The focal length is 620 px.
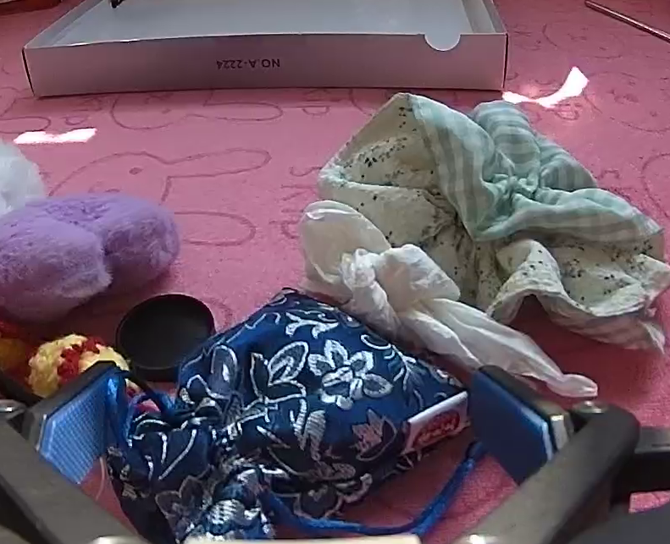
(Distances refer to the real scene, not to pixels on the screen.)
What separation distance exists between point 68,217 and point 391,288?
0.363ft

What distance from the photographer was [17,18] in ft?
1.791

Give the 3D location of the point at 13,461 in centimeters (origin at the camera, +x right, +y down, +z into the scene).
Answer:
(-4.1, 2.6, 7.2)

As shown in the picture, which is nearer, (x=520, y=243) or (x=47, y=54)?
(x=520, y=243)

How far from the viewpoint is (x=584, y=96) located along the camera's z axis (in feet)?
1.103

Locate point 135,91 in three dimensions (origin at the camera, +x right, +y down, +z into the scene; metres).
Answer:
(-0.121, -0.109, 0.360)

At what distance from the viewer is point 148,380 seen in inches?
7.55

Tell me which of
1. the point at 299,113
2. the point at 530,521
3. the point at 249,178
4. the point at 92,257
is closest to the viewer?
the point at 530,521

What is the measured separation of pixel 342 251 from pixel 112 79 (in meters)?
0.236

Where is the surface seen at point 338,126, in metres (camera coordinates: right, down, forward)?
(0.002, -0.073, 0.313)

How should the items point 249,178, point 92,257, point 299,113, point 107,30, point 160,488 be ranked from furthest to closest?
point 107,30
point 299,113
point 249,178
point 92,257
point 160,488

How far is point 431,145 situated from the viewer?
0.633ft

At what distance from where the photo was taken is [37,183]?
22.4cm

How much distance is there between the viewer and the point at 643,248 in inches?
7.61

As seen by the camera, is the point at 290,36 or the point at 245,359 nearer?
the point at 245,359

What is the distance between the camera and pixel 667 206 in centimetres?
25.3

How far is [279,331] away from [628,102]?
270 mm

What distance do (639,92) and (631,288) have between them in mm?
222

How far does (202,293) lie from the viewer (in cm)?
22.4

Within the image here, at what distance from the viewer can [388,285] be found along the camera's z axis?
18.2cm

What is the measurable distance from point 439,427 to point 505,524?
95mm

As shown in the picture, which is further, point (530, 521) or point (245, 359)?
point (245, 359)

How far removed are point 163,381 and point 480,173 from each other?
4.63 inches
